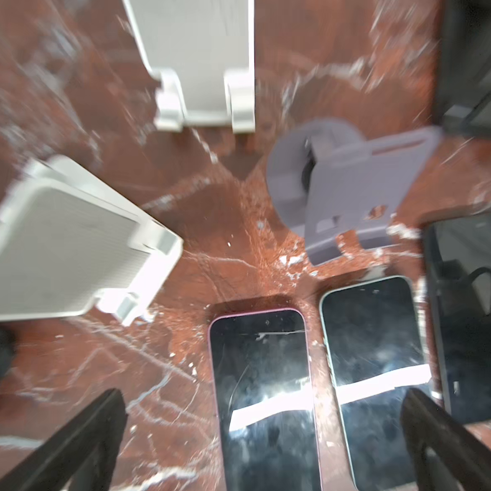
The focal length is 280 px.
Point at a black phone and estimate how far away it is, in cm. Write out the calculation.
Location: (258, 343)
Endpoints: (217, 412), (313, 401)
Apparent span = √((313 − 217)² + (412 − 401)²) = 97 px
Actual span ≈ 7.1 cm
Distance from the camera = focal length × actual span / apparent span = 280 × 7.1 / 97 = 20.5 cm
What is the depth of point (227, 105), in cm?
19.2
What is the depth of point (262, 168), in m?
0.21
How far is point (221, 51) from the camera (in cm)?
15.9
